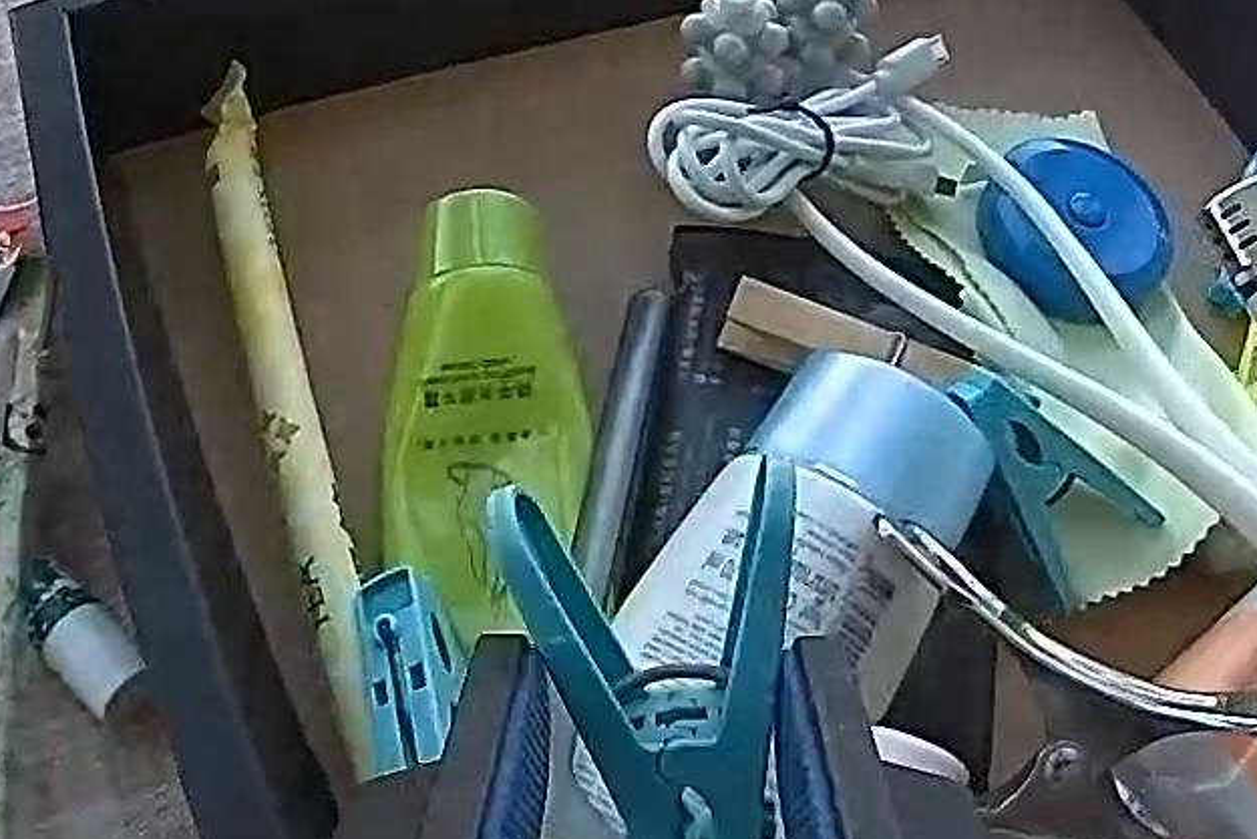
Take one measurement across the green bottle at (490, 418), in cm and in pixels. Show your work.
Real span ≈ 3.9 cm
Edge pixels: (387, 418), (588, 418)
Span in pixels = 588 - 387 = 201 px
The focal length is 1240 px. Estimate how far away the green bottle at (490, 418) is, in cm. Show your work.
Distance from the camera = focal length × real span / span in pixels = 1240 × 3.9 / 201 = 24.1 cm
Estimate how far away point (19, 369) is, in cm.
22.4
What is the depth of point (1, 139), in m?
0.279
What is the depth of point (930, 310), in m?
0.244
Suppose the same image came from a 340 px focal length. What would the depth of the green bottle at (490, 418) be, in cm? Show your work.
Distance from the camera = focal length × real span / span in pixels = 340 × 3.9 / 201 = 6.6 cm
